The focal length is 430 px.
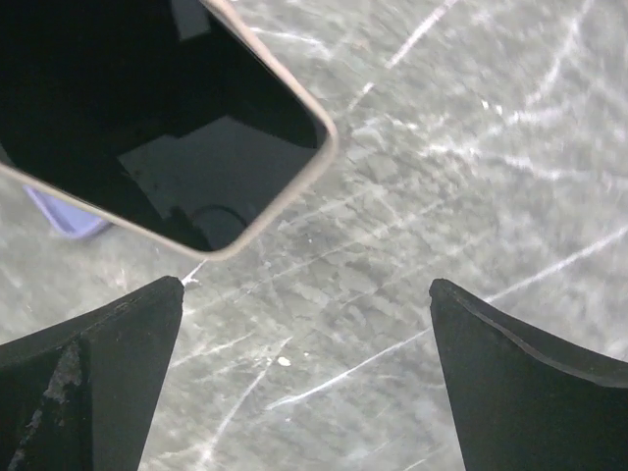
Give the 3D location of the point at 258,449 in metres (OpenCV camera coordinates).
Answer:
(-0.036, 0.140, 0.278)

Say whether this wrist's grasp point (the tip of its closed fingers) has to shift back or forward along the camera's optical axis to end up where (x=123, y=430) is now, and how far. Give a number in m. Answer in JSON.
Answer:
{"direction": "back", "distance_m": 0.041}

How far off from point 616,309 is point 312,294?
0.705 feet

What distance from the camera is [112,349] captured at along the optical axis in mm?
102

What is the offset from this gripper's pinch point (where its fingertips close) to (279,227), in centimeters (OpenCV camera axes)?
(-2.0, -2.4, 13.9)

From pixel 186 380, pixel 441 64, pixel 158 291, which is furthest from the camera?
pixel 441 64

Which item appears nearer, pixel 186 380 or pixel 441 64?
pixel 186 380

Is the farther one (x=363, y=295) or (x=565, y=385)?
(x=363, y=295)

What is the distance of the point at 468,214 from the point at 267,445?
0.676 ft

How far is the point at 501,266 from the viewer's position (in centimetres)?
29.3

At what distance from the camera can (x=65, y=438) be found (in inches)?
3.31

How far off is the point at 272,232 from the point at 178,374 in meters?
0.111

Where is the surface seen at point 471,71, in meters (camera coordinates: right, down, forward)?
(0.113, -0.118, 0.301)

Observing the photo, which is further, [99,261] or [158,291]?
[99,261]

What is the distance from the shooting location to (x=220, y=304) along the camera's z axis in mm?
283

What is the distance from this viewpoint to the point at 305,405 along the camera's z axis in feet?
0.922

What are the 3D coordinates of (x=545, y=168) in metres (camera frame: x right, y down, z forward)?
(0.164, -0.048, 0.298)

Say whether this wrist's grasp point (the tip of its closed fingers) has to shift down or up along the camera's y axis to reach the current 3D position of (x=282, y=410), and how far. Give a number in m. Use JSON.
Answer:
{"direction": "down", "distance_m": 0.097}

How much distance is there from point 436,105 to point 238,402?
0.243 m

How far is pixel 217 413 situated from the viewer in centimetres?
27.8

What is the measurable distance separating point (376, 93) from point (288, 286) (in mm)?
147

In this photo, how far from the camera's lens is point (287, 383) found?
28.1 centimetres

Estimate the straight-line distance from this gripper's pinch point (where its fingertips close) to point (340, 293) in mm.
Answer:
141

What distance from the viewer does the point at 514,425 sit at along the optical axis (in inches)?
3.33

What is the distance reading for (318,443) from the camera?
28.0cm

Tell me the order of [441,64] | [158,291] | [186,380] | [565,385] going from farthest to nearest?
[441,64] > [186,380] > [158,291] > [565,385]

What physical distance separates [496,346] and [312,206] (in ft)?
0.677
